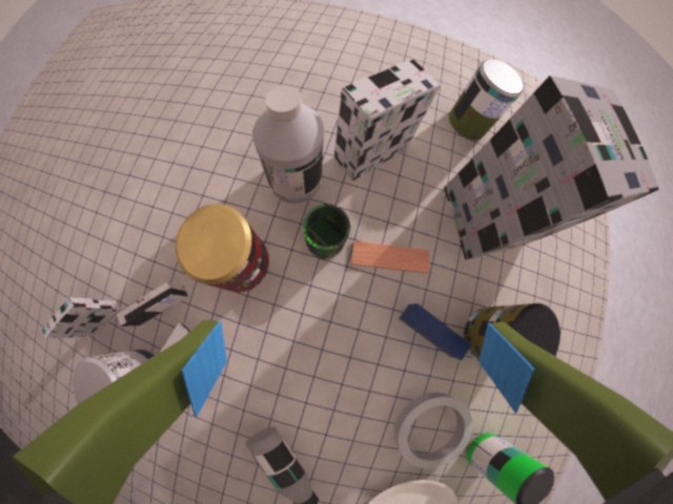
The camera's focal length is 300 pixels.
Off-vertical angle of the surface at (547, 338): 90°
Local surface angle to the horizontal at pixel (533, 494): 0°
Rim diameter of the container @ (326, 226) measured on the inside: 4.4 centimetres
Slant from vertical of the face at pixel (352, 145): 0°
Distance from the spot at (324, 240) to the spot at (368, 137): 13.4 centimetres
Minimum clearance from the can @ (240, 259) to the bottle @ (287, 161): 5.6 centimetres
